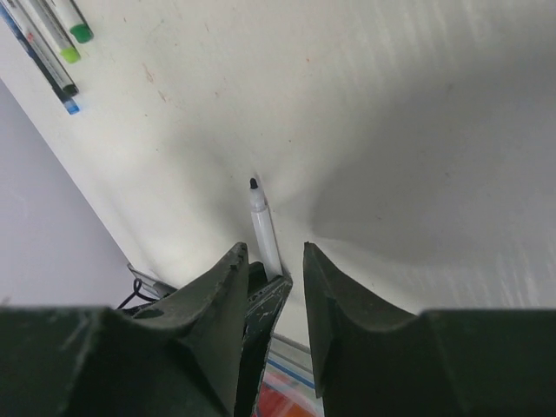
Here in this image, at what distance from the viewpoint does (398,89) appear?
9.0 centimetres

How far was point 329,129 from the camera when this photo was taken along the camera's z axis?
11.5cm

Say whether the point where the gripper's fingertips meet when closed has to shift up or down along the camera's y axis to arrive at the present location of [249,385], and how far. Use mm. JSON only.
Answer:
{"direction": "down", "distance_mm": 76}

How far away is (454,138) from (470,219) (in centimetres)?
2.5

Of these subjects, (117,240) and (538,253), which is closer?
(538,253)

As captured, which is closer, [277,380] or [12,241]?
[277,380]

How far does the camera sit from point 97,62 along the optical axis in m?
0.229

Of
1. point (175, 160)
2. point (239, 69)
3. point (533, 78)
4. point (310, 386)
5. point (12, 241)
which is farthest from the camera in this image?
point (12, 241)

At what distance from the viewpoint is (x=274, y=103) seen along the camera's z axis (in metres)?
0.127

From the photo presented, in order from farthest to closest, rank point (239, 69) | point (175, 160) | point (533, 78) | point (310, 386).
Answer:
point (310, 386) > point (175, 160) > point (239, 69) > point (533, 78)

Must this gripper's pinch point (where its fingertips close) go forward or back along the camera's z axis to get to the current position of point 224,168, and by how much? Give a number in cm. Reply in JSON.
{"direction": "forward", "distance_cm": 3.3}

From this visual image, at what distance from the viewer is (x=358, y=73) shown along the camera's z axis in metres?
0.095

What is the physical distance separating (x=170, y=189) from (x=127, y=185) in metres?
0.119

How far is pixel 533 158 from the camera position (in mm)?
76

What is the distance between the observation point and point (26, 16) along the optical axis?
0.277 metres

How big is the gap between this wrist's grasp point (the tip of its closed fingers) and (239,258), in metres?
0.031

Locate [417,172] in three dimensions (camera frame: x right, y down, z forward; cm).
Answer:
(4.1, -1.1, 9.9)

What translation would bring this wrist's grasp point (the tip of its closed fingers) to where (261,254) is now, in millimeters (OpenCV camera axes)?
(-9, 7, 46)

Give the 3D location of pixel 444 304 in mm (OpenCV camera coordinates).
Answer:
(59, 34, 121)

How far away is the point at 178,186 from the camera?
9.75 inches

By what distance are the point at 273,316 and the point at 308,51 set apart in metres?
0.141

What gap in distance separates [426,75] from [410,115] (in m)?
0.011

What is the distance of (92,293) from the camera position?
0.717m

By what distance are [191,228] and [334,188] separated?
0.179m

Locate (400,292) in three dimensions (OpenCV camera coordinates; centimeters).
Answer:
(4.8, 3.2, 13.4)

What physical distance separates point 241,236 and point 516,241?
154 mm

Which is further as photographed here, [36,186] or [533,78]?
[36,186]
